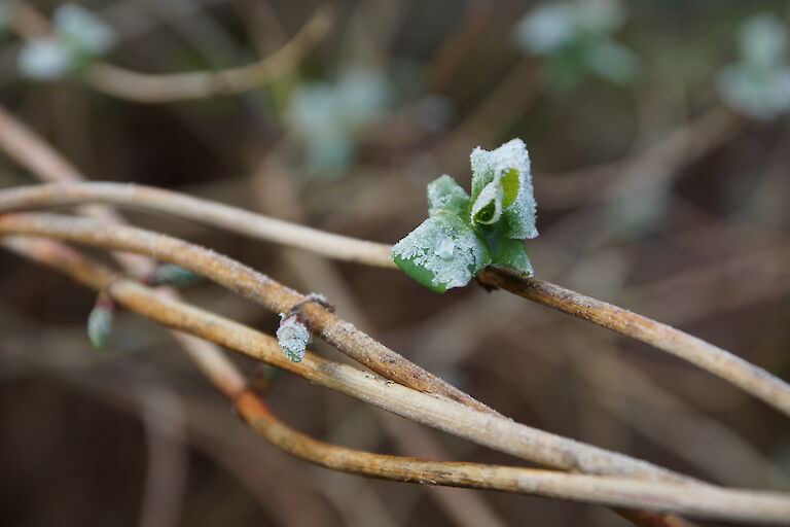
<question>Compare the depth of the frosted green leaf cluster at pixel (473, 222) and the small side bud at pixel (101, 320); which is closer to the camera? Tell me briefly.</question>
<answer>The closer one is the frosted green leaf cluster.</answer>
<question>Would the frosted green leaf cluster at pixel (473, 222) go between two walls 3 cm apart?</question>
<answer>Yes.</answer>
